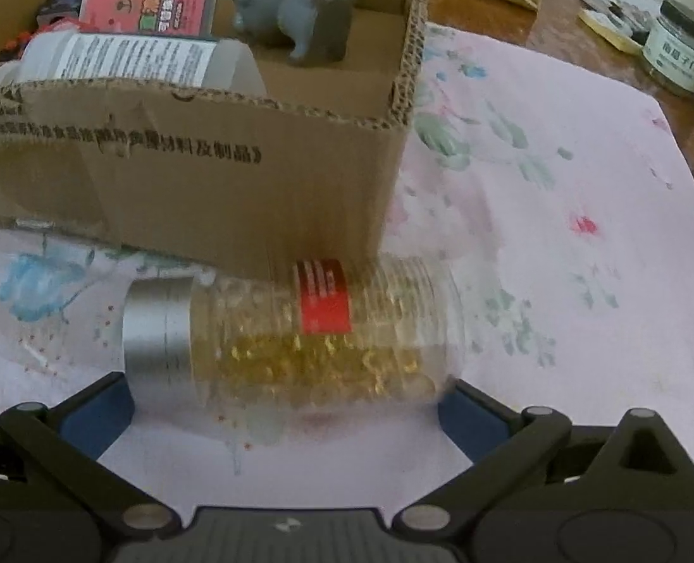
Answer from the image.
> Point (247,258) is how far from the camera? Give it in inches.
6.2
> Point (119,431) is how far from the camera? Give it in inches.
4.5
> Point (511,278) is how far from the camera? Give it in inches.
7.4
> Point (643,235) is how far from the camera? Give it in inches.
8.6
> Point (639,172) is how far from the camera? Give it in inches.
9.9
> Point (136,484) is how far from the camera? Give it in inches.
5.0
